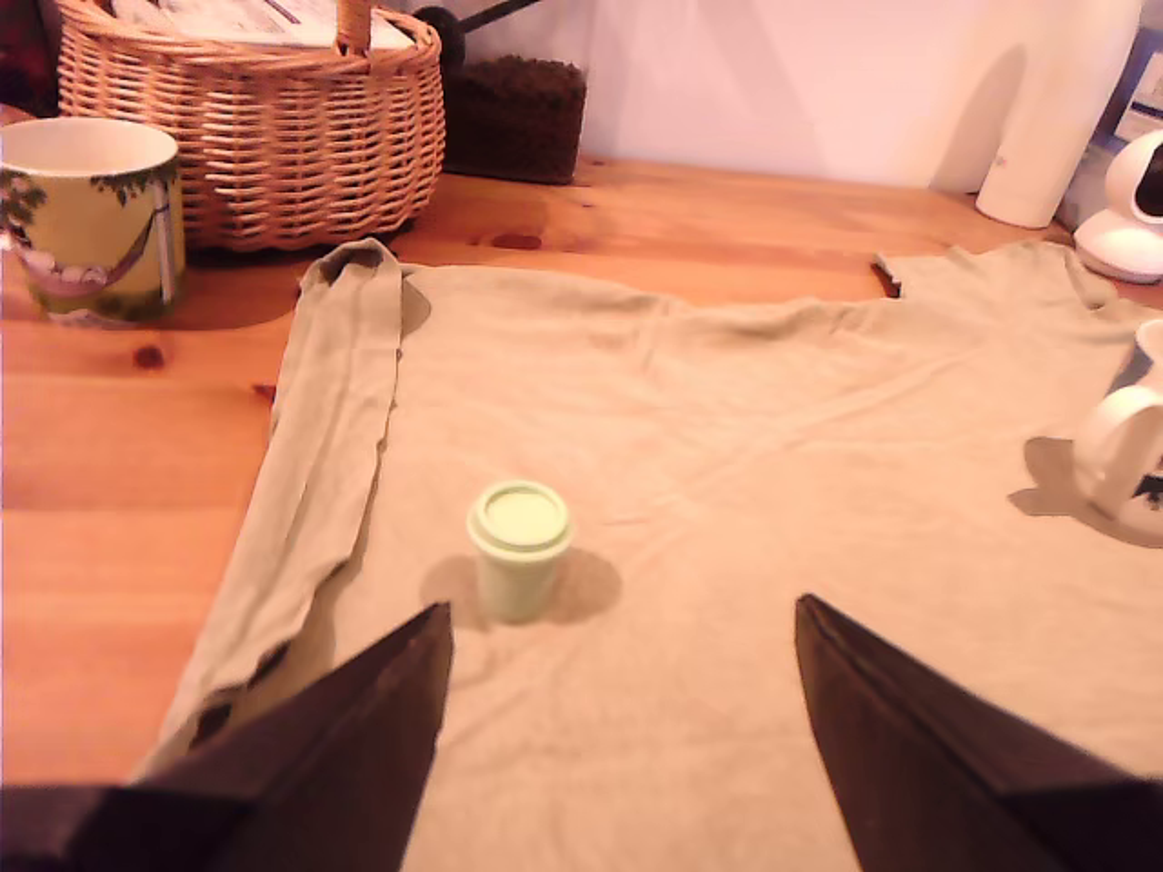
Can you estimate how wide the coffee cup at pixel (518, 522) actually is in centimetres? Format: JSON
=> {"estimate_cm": 2.7}
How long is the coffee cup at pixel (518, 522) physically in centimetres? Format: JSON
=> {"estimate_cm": 4.9}
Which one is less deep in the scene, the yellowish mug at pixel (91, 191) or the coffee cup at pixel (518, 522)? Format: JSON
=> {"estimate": "coffee cup"}
